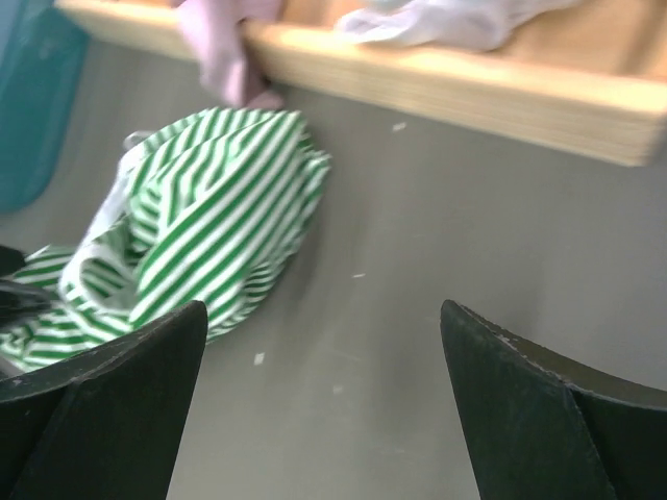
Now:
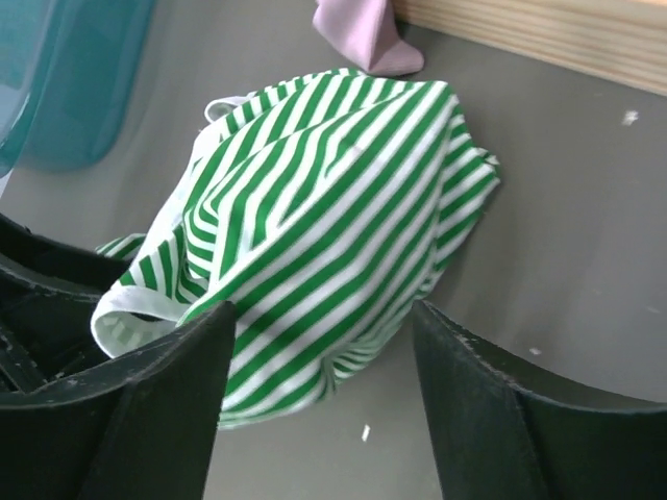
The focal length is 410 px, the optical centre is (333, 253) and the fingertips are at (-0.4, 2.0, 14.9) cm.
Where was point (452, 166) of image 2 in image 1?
[306, 160]
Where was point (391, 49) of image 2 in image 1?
[258, 96]
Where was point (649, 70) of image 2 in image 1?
[403, 101]
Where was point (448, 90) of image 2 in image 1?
[301, 115]
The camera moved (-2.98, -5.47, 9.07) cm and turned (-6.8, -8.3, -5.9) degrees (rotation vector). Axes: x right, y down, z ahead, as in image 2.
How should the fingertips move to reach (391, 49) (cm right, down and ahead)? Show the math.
Match in image 1: (258, 96)
Lens distortion: small
Without the rotation = (258, 96) rotated by (6.8, 8.3, 5.9) degrees = (335, 36)
Disparity in x = 335 − 391 = -56 px
Pixels from centre = 335 − 333 = 2 px
Depth = (focal length × move right − pixels from centre × move ahead) / disparity = (410 × (-2.98) − 2 × 9.07) / (-56) = (-1221.8 − 18.14) / (-56) = -1239.94 / (-56) = 22.1 cm
Right of the camera = (x − centre x) × depth / focal length = (391 − 333) × 22.1 / 410 = 3.1 cm
Down from the camera = (y − centre y) × depth / focal length = (49 − 253) × 22.1 / 410 = -11.0 cm
Offset = (right, down, depth) − fingertips = (3.1, -11.0, 22.1) − (-0.4, 2.0, 14.9) = (3.5, -13.0, 7.2) cm
If I closed now, would that point be between the fingertips? no
